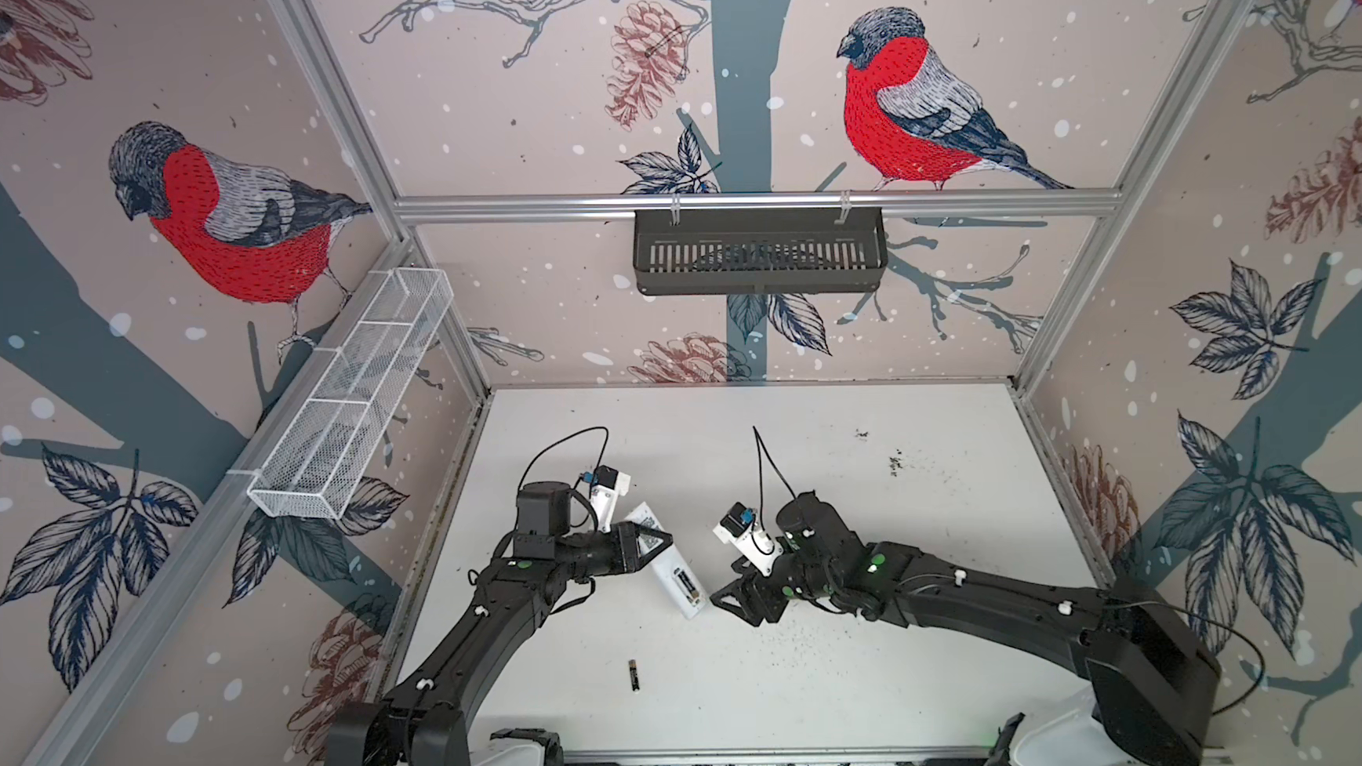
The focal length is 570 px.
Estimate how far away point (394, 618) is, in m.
0.973
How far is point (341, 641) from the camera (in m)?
0.849
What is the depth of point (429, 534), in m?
1.091
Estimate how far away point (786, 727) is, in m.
0.854
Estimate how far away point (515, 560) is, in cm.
65.3
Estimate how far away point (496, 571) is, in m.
0.628
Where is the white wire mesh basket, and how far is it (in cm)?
(316, 471), 72.0 cm
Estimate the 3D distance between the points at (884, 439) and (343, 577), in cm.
96.1
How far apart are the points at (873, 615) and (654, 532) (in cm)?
33.1
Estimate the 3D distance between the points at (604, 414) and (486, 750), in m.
0.711
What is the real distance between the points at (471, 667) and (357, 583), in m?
0.534
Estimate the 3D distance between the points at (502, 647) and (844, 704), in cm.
52.4
